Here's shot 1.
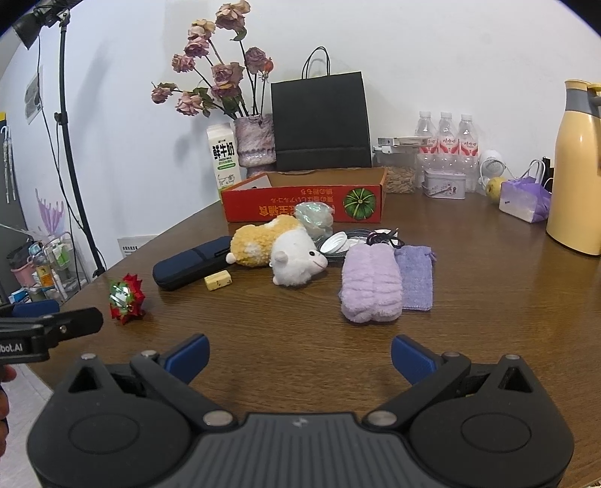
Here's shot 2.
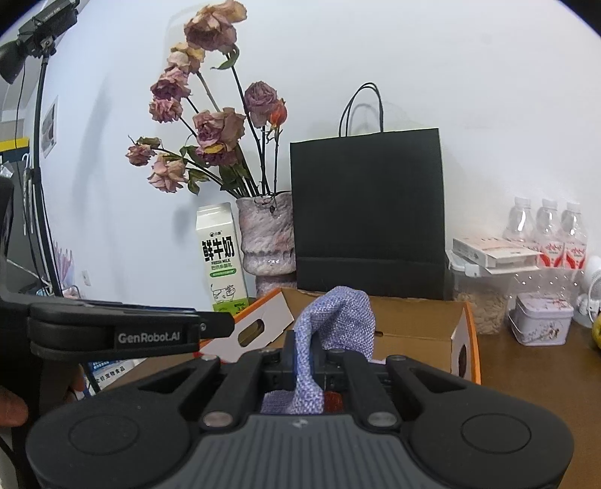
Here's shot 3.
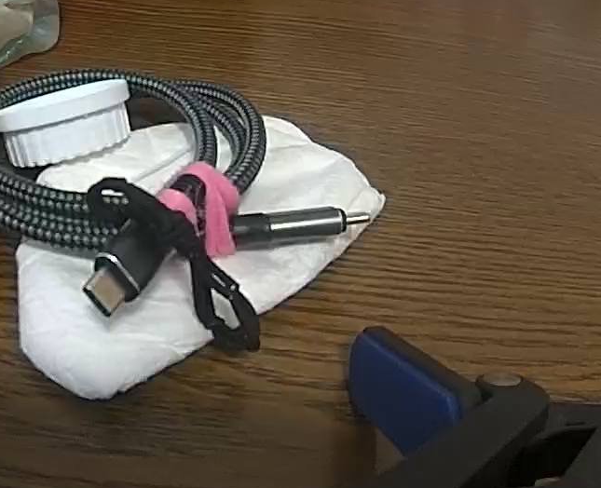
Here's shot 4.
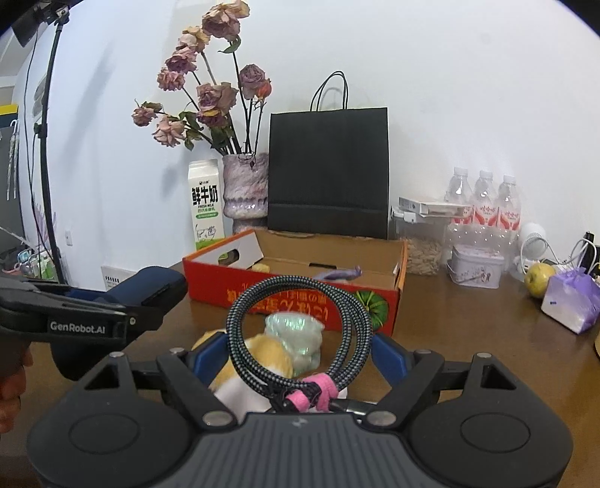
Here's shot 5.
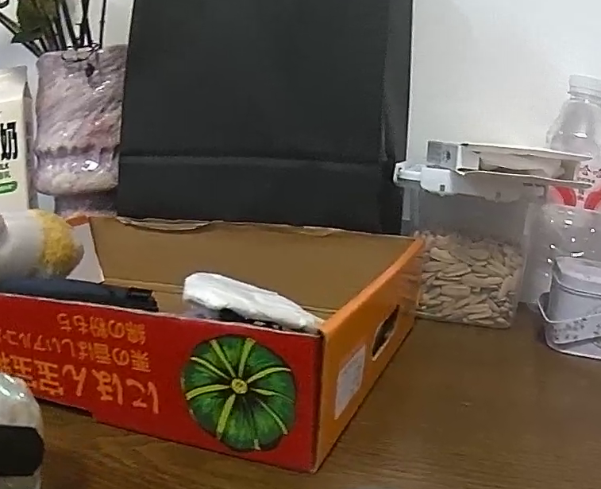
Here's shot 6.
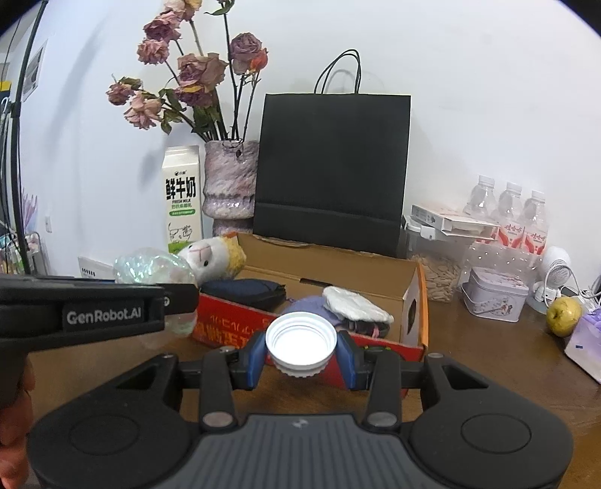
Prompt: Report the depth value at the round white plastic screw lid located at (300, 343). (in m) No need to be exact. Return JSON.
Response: {"value_m": 0.14}

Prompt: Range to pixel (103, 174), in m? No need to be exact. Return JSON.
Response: {"value_m": 0.74}

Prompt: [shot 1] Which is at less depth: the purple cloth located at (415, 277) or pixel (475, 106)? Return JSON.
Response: {"value": "purple cloth located at (415, 277)"}

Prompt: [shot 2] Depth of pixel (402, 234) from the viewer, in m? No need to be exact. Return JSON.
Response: {"value_m": 0.40}

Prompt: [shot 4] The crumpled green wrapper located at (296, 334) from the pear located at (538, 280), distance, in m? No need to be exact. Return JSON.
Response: {"value_m": 0.46}

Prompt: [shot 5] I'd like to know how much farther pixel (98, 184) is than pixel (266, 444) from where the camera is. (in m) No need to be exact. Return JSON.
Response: {"value_m": 0.29}

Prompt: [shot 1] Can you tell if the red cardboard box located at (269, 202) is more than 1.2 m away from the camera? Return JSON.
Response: {"value": false}

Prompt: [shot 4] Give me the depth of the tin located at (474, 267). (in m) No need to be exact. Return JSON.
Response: {"value_m": 0.45}

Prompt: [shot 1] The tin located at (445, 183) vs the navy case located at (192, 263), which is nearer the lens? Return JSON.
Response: {"value": "navy case"}

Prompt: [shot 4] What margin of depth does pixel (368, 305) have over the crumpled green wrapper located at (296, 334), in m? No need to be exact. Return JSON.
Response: {"value_m": 0.06}

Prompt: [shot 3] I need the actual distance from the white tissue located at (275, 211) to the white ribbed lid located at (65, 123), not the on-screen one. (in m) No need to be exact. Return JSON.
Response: {"value_m": 0.06}

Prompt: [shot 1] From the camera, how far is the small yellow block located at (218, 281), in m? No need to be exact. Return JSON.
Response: {"value_m": 0.33}

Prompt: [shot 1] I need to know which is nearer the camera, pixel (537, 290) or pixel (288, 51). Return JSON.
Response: {"value": "pixel (537, 290)"}

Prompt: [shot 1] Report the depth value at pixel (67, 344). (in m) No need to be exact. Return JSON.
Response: {"value_m": 0.25}

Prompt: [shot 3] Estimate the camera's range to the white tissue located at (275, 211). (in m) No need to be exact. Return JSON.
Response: {"value_m": 0.18}

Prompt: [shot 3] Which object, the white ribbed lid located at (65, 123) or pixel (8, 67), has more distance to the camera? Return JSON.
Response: {"value": "pixel (8, 67)"}

